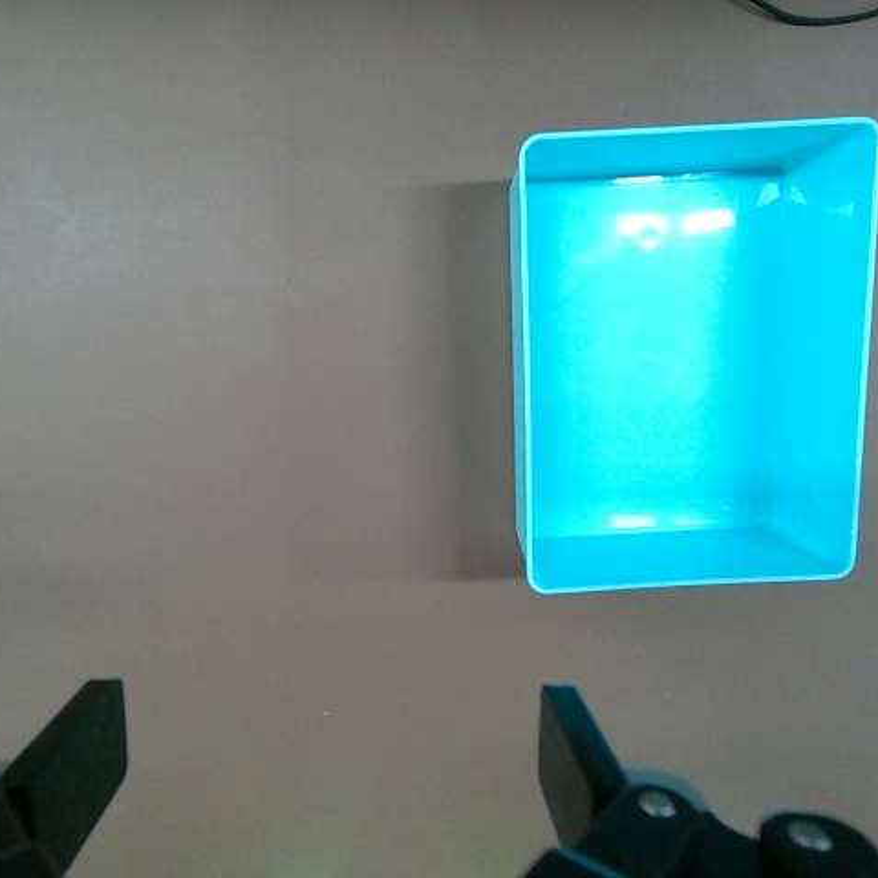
> How far forward along the approach axis does the empty bin at x=694, y=571 sit relative to the gripper's fingertips?
14.1 inches
> Give the horizontal offset in the image from the fingertips to the empty bin at x=694, y=571.
Right 9.7 inches
